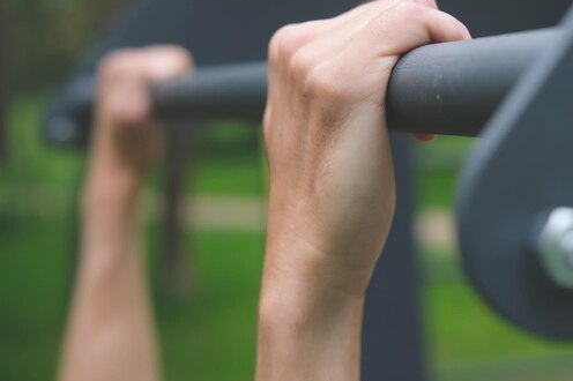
Q: Is the black pull-up bar at pixel column 412, row 84 in excess of 40 inches from the lens?
A: no
Q: Next, the distance between the black pull-up bar at pixel column 412, row 84 and the point at column 480, row 283. Answer in inches.
A: approx. 6.1 inches
Q: closer to camera: the point at column 428, row 58 or the point at column 480, row 283?
A: the point at column 480, row 283
Q: Need depth of the point at column 505, row 62 from the camera. Answer in inches.
A: approx. 25.7 inches
Q: What's the distance from my viewpoint to the point at column 522, row 286 (inches)?
A: approx. 23.2 inches
